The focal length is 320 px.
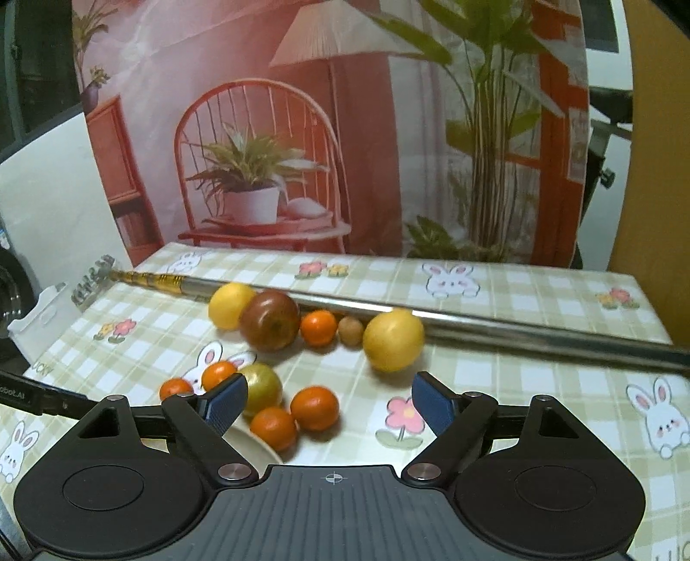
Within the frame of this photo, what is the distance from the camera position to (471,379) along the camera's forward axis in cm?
27.3

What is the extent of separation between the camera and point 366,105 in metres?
0.510

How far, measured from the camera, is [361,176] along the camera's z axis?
60.5 cm

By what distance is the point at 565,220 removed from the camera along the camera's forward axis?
51.2 centimetres

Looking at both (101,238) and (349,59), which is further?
(101,238)

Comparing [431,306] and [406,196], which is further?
[406,196]

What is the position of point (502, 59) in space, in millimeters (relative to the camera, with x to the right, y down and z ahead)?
(295, -421, 382)

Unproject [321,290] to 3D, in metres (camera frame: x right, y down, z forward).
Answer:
(-0.014, -0.016, 0.425)

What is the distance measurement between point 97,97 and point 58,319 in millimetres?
800

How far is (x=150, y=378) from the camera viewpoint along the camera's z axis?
0.323 metres

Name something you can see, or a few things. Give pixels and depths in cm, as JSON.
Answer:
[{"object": "printed backdrop", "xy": [328, 129], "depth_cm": 55.7}]

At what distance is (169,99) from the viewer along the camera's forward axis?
0.569 metres

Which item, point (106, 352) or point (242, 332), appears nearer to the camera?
point (242, 332)

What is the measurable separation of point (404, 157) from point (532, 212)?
0.898ft

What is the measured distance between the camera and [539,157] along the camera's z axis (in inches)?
18.33

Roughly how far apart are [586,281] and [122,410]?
1.708ft

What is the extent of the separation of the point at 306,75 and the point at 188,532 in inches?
25.52

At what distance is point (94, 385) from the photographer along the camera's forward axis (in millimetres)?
319
